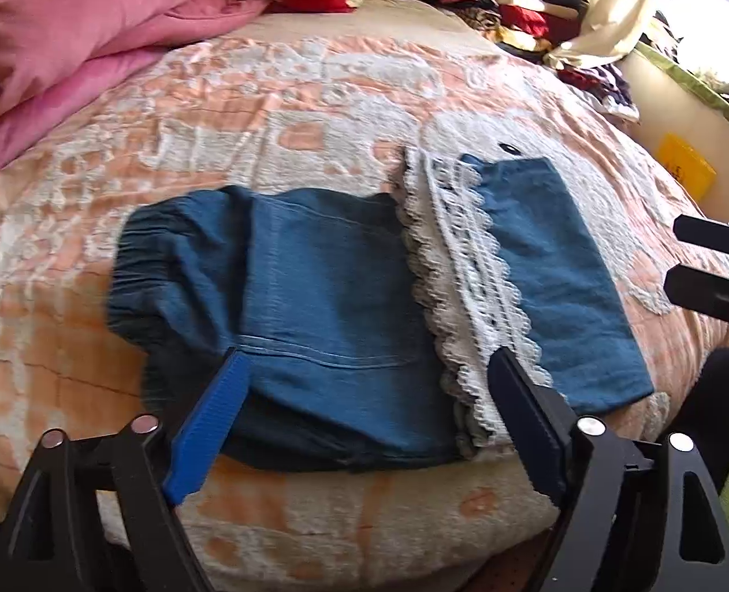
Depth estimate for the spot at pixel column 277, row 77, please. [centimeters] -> roughly 40.3cm
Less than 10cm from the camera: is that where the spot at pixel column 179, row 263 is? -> no
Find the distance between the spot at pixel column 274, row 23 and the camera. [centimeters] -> roughly 68.7cm
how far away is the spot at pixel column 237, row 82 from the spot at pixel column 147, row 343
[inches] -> roughly 15.1in
